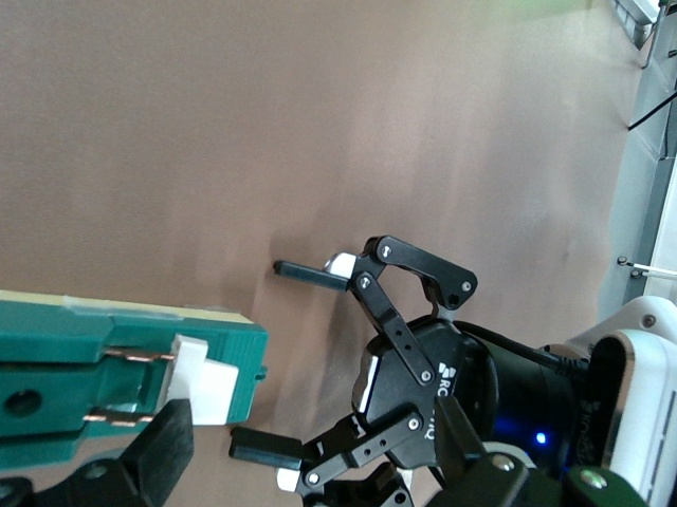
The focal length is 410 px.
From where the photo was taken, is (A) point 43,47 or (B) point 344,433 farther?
(B) point 344,433

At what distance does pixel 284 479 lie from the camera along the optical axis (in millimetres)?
198

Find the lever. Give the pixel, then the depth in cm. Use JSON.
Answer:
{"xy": [203, 388], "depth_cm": 16.2}

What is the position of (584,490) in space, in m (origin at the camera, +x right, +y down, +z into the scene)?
(0.055, 0.053, 0.091)

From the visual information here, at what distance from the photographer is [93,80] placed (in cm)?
15.4

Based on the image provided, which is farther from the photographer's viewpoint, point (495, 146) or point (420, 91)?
point (495, 146)

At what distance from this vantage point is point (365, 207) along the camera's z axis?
25.6 centimetres

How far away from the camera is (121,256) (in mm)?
170

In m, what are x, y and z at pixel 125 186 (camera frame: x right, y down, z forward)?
(-0.088, -0.028, 0.167)

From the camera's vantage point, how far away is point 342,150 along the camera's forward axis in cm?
23.7

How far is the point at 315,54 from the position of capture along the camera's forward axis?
8.46 inches

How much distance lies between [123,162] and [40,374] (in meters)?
0.09

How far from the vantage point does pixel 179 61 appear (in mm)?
172

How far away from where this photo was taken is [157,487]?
120mm

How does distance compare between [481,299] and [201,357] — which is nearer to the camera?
[201,357]

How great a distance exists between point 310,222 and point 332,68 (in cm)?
8.5

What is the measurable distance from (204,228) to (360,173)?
10.2 cm

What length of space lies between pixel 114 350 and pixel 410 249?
0.14 m
